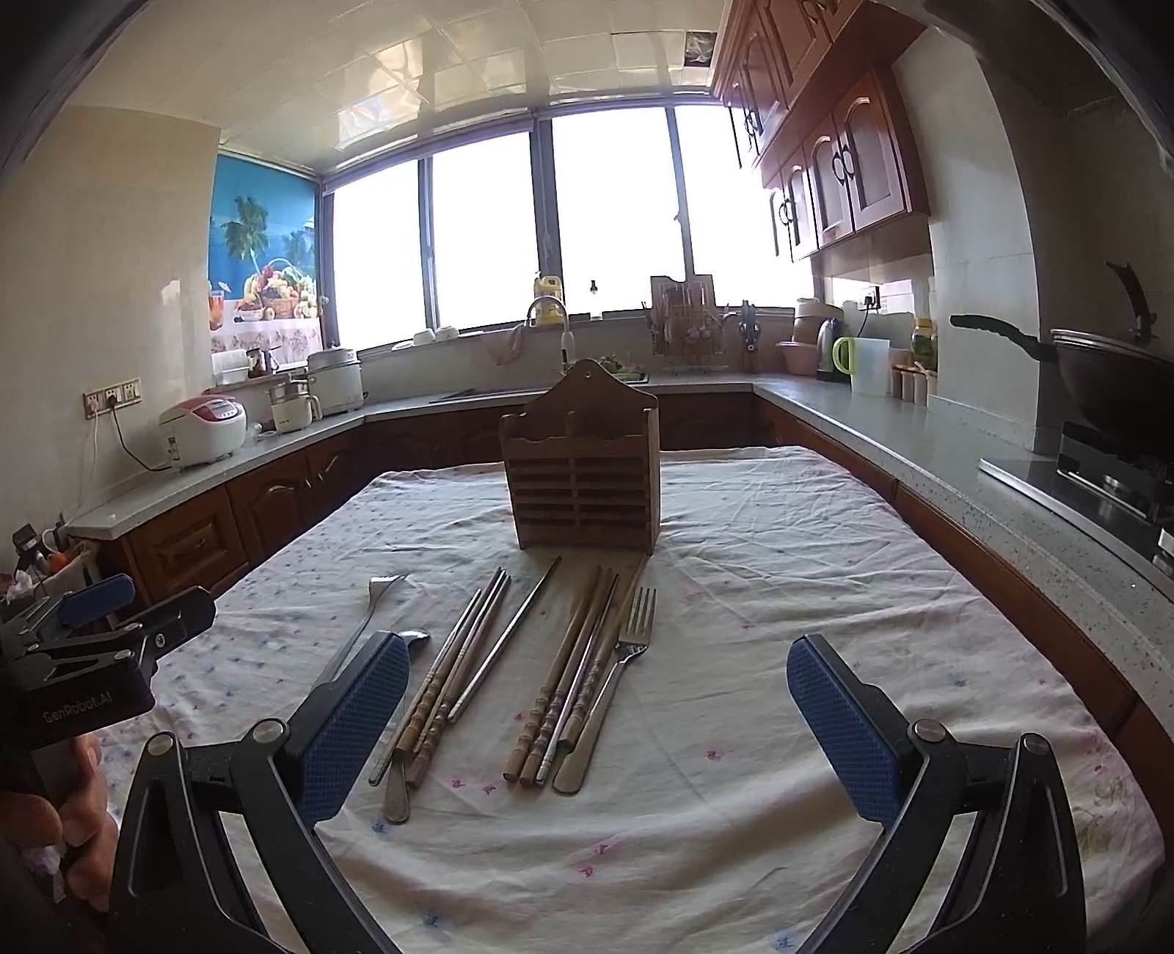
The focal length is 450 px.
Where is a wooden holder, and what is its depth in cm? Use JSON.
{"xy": [584, 478], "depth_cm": 42.9}
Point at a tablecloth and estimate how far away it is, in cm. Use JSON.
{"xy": [770, 558], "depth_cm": 40.1}
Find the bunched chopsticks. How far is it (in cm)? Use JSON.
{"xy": [566, 683], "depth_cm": 26.9}
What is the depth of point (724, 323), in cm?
167.7
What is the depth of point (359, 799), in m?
0.178
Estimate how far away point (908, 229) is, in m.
0.764
